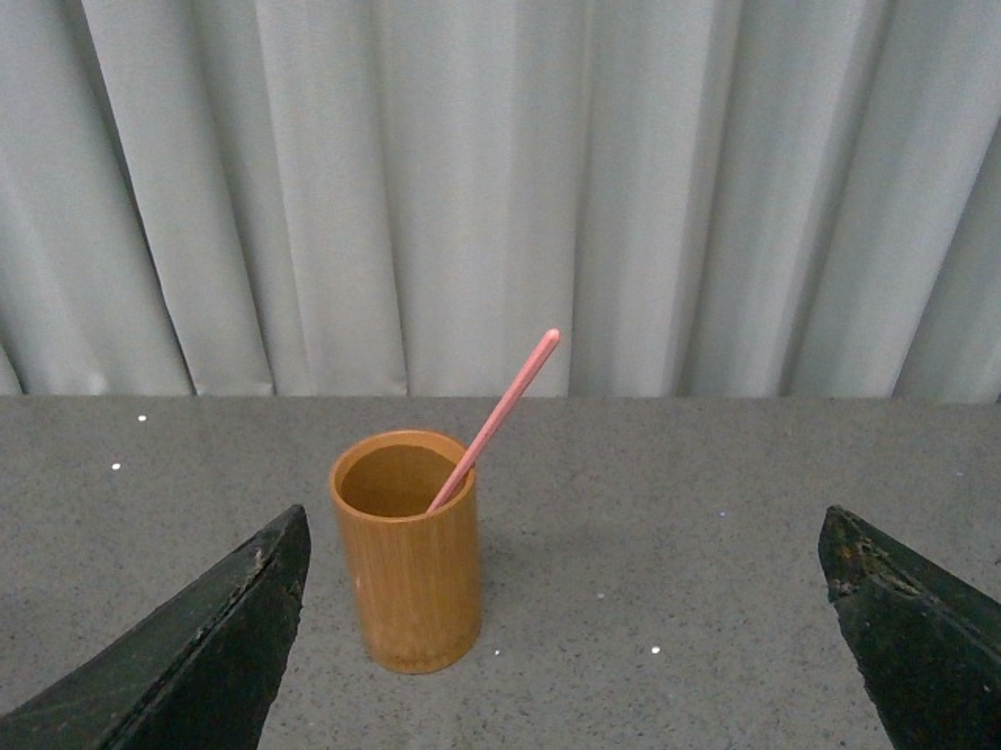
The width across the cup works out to 2.9 inches.
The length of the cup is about 5.7 inches.
